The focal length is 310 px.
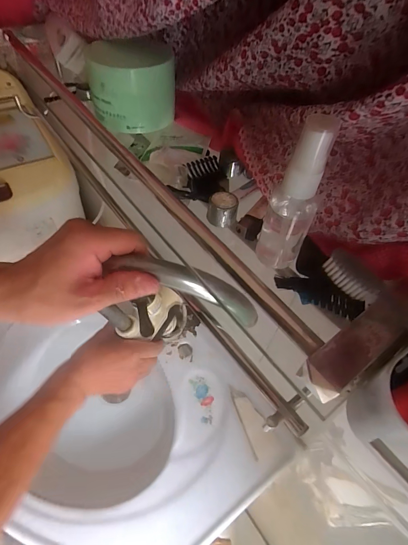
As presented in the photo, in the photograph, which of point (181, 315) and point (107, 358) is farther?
point (181, 315)

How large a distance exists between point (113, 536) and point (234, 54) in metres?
0.57

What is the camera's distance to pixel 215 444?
1.647 ft

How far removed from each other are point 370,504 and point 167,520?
104.4 centimetres

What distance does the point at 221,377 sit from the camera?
57.6 centimetres

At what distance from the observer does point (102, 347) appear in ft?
1.48

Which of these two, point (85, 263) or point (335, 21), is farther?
point (85, 263)

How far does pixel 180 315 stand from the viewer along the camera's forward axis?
637 millimetres

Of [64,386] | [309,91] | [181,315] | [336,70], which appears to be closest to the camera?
[336,70]

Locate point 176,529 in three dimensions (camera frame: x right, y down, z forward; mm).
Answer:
(-38, 354, 430)

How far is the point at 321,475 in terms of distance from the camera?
1145 mm

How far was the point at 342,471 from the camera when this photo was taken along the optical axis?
45.80 inches

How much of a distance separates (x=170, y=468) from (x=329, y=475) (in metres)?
0.94

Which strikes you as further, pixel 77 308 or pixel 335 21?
pixel 77 308

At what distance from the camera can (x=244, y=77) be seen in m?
0.23

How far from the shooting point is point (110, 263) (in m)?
0.26

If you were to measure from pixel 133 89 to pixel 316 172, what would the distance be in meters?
0.22

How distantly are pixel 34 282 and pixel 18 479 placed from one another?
0.22m

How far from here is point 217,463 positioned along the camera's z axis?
482 millimetres

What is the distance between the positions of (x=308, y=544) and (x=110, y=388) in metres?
0.99

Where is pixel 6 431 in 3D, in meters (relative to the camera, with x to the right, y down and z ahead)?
(-0.217, 0.174, 0.342)

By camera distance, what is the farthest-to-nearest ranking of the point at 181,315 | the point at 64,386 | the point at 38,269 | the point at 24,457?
the point at 181,315 → the point at 64,386 → the point at 24,457 → the point at 38,269

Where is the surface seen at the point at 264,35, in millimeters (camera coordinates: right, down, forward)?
(37, -144, 190)
